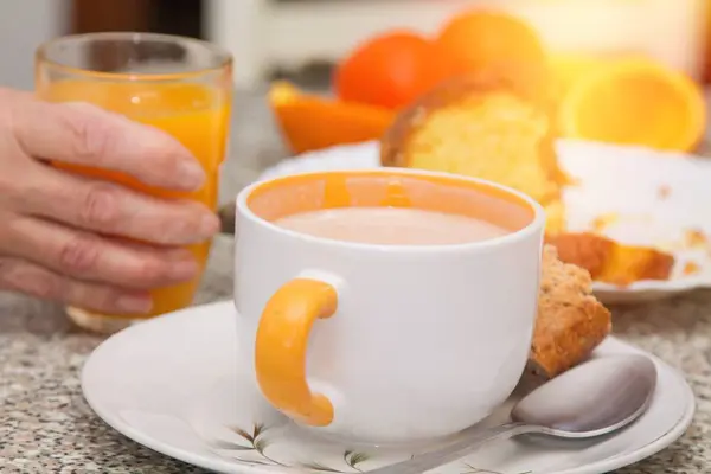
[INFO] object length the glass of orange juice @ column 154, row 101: 106 mm
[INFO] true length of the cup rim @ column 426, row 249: 94 mm
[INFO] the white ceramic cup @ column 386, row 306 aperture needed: 88 mm
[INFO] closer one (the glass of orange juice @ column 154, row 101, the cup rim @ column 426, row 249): The cup rim
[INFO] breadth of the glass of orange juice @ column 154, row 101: 72 mm
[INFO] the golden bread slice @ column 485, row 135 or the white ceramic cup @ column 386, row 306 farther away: The golden bread slice
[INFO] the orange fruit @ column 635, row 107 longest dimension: 77 mm
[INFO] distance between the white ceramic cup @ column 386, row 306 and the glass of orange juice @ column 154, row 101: 184 mm
